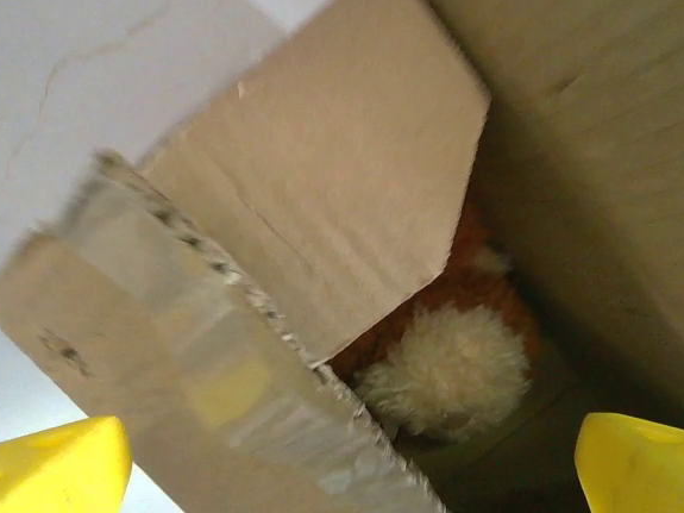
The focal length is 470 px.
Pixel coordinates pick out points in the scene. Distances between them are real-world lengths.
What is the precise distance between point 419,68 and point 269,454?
10.2 centimetres

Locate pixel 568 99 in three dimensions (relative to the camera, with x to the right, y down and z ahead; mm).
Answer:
(52, -36, 106)

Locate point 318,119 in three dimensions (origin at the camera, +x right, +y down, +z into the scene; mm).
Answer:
(-6, -33, 113)

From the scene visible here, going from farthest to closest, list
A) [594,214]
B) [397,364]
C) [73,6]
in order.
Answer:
[73,6] → [397,364] → [594,214]

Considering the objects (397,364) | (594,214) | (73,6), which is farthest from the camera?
(73,6)

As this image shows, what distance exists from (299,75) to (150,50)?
18.9cm

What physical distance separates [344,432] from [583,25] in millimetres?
103

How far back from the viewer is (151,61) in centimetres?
25.9

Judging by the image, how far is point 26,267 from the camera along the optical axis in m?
0.10

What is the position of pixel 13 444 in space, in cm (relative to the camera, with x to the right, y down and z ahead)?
(-5.6, 3.2, 7.8)

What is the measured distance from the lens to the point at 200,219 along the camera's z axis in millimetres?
111

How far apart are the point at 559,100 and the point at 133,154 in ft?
0.75

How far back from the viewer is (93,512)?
8.2 cm

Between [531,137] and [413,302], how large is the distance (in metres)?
0.09

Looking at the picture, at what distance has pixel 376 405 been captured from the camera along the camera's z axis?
0.20 m

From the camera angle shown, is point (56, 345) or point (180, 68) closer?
point (56, 345)

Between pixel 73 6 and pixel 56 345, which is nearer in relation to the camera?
pixel 56 345

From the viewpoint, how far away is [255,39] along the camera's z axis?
264mm

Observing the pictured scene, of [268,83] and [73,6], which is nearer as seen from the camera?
[268,83]

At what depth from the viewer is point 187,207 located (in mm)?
110

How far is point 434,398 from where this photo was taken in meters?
0.19

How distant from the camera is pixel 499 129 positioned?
134mm
